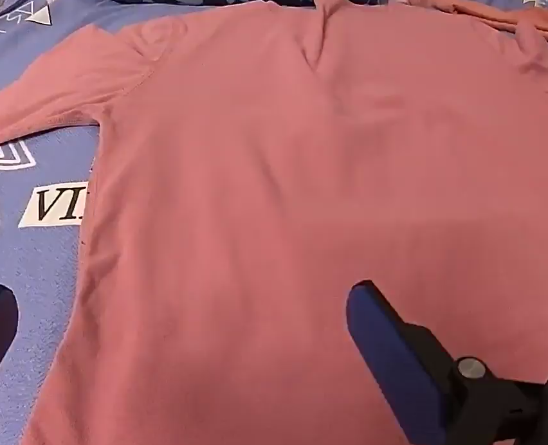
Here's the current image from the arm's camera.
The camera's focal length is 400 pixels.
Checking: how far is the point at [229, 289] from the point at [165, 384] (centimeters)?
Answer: My estimate is 5.5 cm.
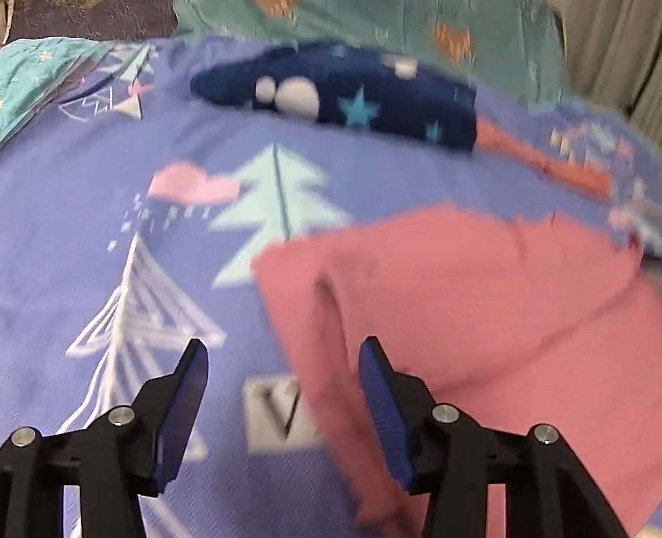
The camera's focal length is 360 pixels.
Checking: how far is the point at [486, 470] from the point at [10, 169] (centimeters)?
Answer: My estimate is 42.0 cm.
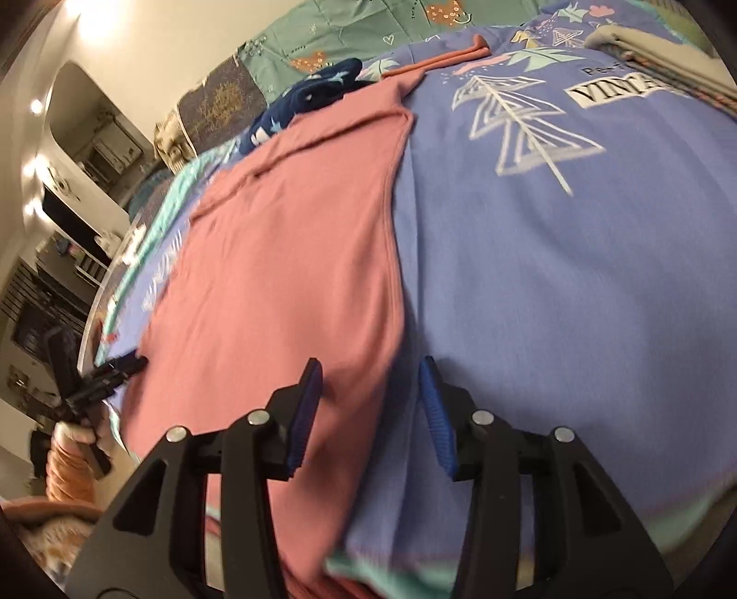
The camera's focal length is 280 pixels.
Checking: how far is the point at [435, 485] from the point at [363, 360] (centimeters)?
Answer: My estimate is 6.7 cm.
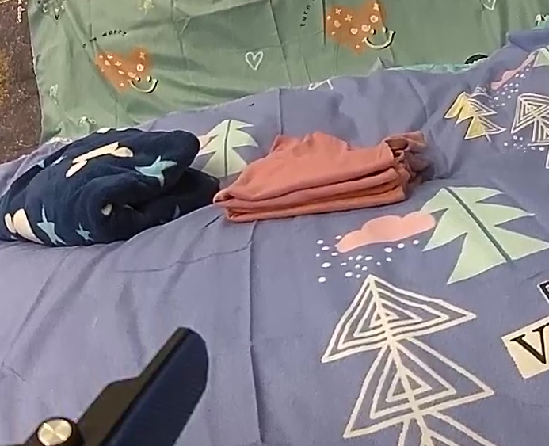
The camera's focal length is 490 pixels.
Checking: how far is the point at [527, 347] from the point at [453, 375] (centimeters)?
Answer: My estimate is 5.1 cm.
